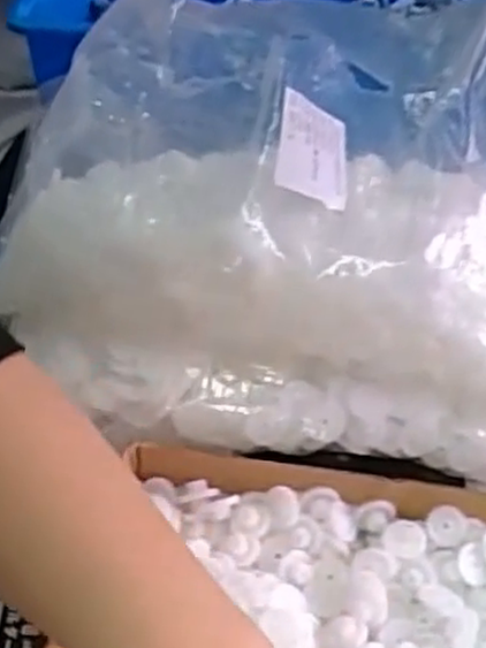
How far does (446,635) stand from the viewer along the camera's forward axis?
0.378 m

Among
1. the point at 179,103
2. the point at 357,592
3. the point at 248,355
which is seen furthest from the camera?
the point at 179,103

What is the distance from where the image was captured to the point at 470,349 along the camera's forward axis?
1.352 ft

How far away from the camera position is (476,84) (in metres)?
0.441

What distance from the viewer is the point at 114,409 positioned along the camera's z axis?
1.424 feet

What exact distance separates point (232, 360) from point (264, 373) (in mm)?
17

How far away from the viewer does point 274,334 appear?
41.9cm

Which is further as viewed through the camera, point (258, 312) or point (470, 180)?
point (470, 180)

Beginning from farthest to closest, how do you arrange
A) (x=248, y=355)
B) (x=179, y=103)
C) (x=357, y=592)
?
(x=179, y=103), (x=248, y=355), (x=357, y=592)

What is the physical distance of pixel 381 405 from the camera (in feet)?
1.400

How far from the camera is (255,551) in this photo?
1.339 ft

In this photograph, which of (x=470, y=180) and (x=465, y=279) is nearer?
(x=465, y=279)

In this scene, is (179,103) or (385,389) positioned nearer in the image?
(385,389)

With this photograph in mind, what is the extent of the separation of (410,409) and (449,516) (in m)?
0.057

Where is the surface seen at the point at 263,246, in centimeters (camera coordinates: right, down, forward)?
(0.9, -3.4, 39.8)

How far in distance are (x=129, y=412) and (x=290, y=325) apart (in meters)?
0.094

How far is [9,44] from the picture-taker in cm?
81.8

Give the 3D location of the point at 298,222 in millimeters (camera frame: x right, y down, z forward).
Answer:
(26, -47, 418)

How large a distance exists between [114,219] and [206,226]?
0.170 ft

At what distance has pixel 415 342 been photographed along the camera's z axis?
0.413 meters

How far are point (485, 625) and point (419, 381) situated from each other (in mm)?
121

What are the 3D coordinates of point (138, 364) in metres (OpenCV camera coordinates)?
(-0.053, 0.021, 0.437)
